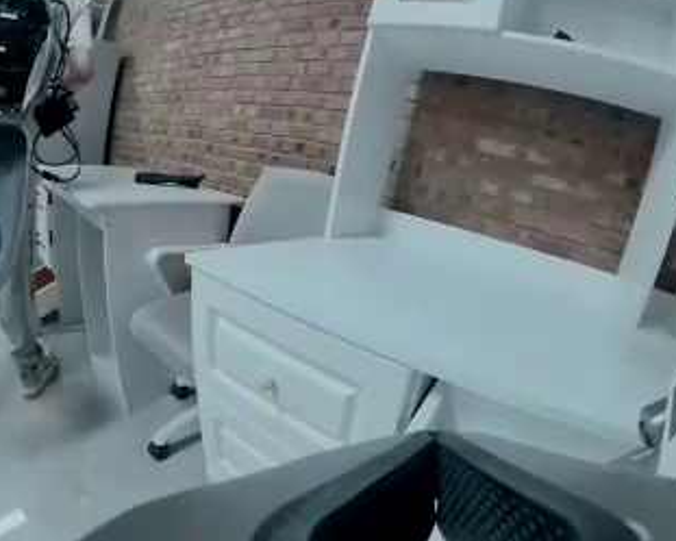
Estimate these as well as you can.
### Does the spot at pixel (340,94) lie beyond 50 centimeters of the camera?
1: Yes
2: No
1: Yes

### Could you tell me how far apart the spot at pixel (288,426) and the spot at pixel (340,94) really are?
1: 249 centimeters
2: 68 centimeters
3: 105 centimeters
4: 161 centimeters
3: 105 centimeters

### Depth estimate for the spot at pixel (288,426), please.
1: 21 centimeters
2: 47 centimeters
2: 47 centimeters

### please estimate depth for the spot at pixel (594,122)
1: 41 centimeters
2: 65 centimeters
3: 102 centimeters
2: 65 centimeters

